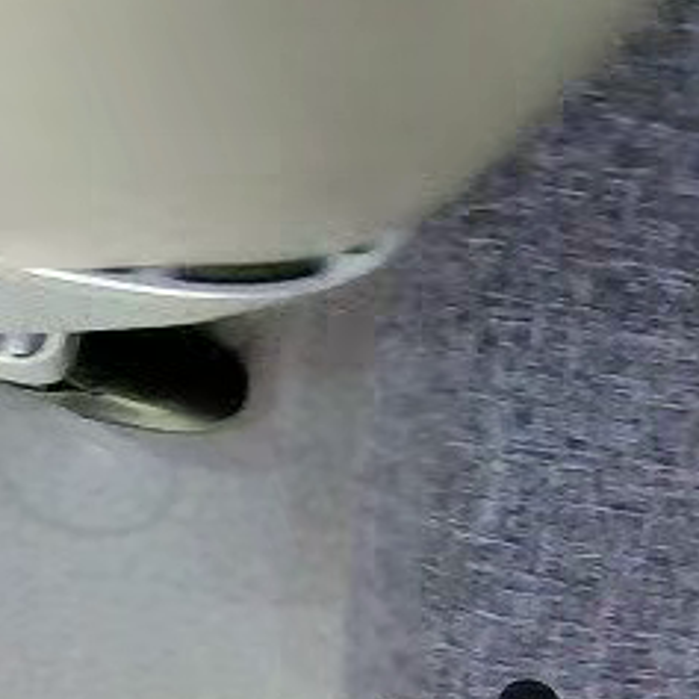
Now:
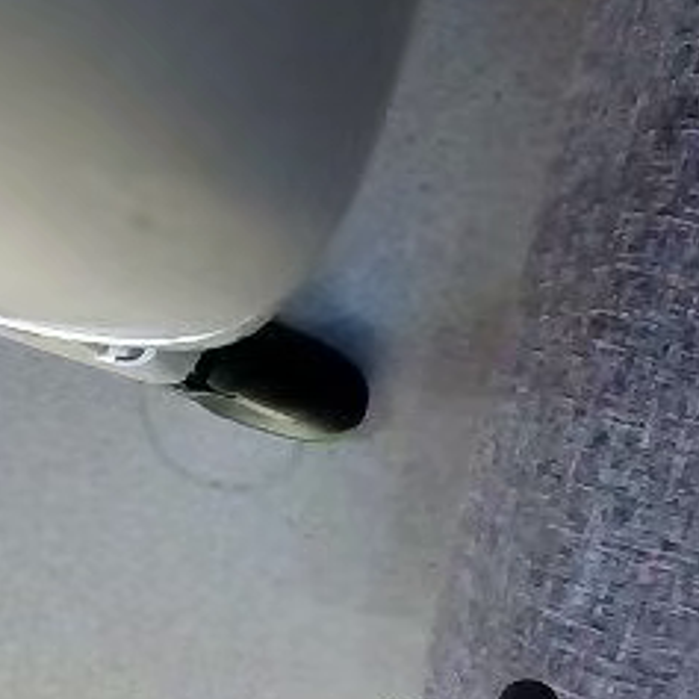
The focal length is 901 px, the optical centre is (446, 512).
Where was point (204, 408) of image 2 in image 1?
[69, 411]
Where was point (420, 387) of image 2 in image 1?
[301, 366]
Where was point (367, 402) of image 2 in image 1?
[247, 386]
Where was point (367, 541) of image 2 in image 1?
[266, 531]
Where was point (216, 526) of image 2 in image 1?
[101, 536]
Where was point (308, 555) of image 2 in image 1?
[205, 554]
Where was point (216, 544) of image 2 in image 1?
[104, 555]
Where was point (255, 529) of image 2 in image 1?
[144, 534]
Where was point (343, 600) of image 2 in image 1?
[250, 596]
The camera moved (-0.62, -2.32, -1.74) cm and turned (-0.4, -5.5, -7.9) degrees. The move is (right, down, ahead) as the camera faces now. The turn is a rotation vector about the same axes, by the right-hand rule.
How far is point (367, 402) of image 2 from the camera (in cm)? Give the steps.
Same point in image 1: (247, 386)
Lens distortion: small
Without the rotation = (247, 386) rotated by (0.4, 5.5, 7.9) degrees = (355, 362)
Parallax in y = 362 − 402 = -40 px
Pixels from centre = 362 − 512 = -150 px
Depth = (focal length × move down − pixels from centre × move ahead) / parallax = (901 × (-2.32) − (-150) × (-1.74)) / (-40) = (-2090.32 − 261) / (-40) = -2351.32 / (-40) = 58.8 cm
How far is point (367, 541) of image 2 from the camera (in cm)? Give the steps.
Same point in image 1: (266, 531)
Lens distortion: small
Without the rotation = (266, 531) rotated by (0.4, 5.5, 7.9) degrees = (354, 506)
Parallax in y = 506 − 541 = -35 px
Pixels from centre = 506 − 512 = -6 px
Depth = (focal length × move down − pixels from centre × move ahead) / parallax = (901 × (-2.32) − (-6) × (-1.74)) / (-35) = (-2090.32 − 10.44) / (-35) = -2100.76 / (-35) = 60.0 cm
